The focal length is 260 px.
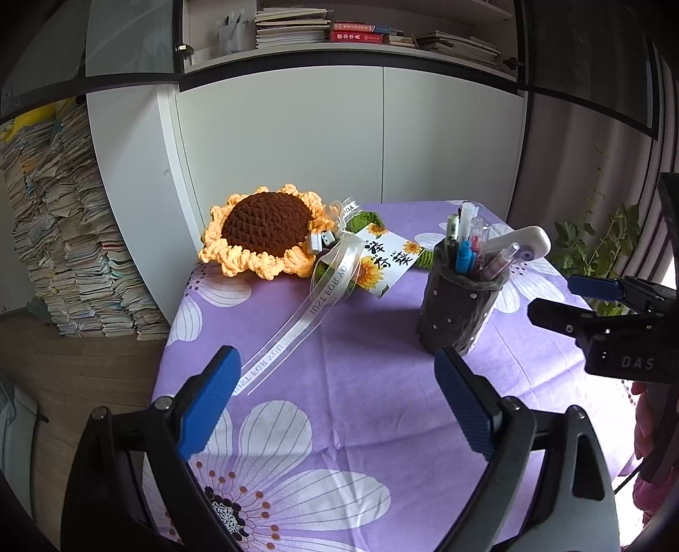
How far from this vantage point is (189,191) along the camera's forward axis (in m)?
0.579

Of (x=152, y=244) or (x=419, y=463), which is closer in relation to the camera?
(x=419, y=463)

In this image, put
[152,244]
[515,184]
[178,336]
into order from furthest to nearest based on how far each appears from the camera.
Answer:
[515,184], [152,244], [178,336]

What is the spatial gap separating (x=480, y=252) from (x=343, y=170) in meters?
0.556

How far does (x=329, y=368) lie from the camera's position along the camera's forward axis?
0.232m

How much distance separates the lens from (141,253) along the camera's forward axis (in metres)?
0.591

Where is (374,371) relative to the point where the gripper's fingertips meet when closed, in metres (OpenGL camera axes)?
(0.031, -0.051, -0.097)

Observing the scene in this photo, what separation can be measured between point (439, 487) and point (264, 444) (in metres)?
0.142

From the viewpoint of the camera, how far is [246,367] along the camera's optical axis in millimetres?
233

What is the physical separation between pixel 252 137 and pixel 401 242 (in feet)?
1.526

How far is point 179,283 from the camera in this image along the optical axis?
684 mm

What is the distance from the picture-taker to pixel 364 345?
251 millimetres

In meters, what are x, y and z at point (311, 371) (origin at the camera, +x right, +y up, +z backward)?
(-0.027, -0.087, -0.230)

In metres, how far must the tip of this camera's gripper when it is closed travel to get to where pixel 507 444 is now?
0.094

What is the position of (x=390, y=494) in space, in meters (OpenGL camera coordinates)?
(0.036, -0.159, -0.139)

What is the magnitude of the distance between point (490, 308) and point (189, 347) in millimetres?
302

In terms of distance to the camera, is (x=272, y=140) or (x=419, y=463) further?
(x=272, y=140)

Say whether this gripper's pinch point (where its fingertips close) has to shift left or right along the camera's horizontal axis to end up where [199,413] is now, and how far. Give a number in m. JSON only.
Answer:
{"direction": "left", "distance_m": 0.047}

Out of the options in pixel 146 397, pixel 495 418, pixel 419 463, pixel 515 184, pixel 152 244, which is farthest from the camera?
pixel 515 184

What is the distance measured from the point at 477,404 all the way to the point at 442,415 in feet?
0.479

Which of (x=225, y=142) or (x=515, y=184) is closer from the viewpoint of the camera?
(x=225, y=142)

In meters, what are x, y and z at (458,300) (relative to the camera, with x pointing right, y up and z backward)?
(0.092, -0.018, -0.189)

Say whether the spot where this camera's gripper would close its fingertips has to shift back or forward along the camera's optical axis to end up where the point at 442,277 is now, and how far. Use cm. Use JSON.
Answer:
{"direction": "forward", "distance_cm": 6.1}

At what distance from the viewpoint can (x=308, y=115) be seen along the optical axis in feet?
1.767

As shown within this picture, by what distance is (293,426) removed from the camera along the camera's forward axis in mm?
186

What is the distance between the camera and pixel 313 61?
462mm

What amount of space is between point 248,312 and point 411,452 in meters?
0.227
